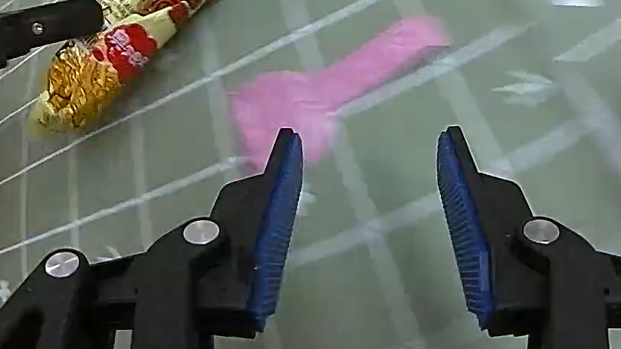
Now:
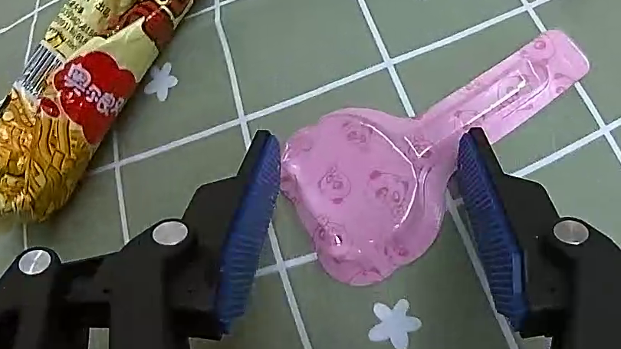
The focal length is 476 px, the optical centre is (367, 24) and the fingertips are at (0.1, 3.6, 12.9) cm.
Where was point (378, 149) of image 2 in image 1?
[291, 97]
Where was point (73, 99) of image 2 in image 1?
[114, 52]
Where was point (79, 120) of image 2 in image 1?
[116, 66]
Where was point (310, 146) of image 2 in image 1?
[250, 98]
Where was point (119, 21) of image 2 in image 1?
[152, 6]
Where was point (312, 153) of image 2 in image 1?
[250, 100]
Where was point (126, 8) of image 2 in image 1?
out of view
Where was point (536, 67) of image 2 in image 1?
[403, 32]
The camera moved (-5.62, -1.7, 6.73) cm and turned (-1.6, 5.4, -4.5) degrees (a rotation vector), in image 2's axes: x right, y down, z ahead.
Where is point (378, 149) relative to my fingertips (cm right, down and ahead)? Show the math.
In image 1: (291, 97)
Lens distortion: small
Without the rotation = (291, 97) rotated by (1.6, -5.4, 4.5) degrees = (239, 77)
Shift in x = 239 - 378 = -139 px
Pixels from centre = 239 - 367 = -128 px
Depth = (focal length * move right - pixels from centre * move ahead) / shift = (476 * (-5.62) - (-128) * 6.73) / (-139) = (-2675.12 - (-861.44)) / (-139) = -1813.68 / (-139) = 13.0 cm
Right of the camera = (x - centre x) * depth / focal length = (378 - 367) * 13.0 / 476 = 0.3 cm
Down from the camera = (y - centre y) * depth / focal length = (149 - 24) * 13.0 / 476 = 3.4 cm
From the fingertips = (right, down, depth) - fingertips = (0.3, 3.4, 13.0) - (0.1, 3.6, 12.9) = (0.2, -0.2, 0.1) cm
Would the fingertips close on that exact spot? yes
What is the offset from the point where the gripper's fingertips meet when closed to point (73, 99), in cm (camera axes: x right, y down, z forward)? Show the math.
In image 1: (114, 52)
Lens distortion: too large to triangulate
Depth: about 13.0 cm
Right of the camera: about -9.4 cm
Down from the camera: about 2.4 cm
From the fingertips = (right, down, depth) - fingertips = (-9.4, 2.4, 13.0) - (0.1, 3.6, 12.9) = (-9.5, -1.2, 0.1) cm
Would the fingertips close on that exact spot? no
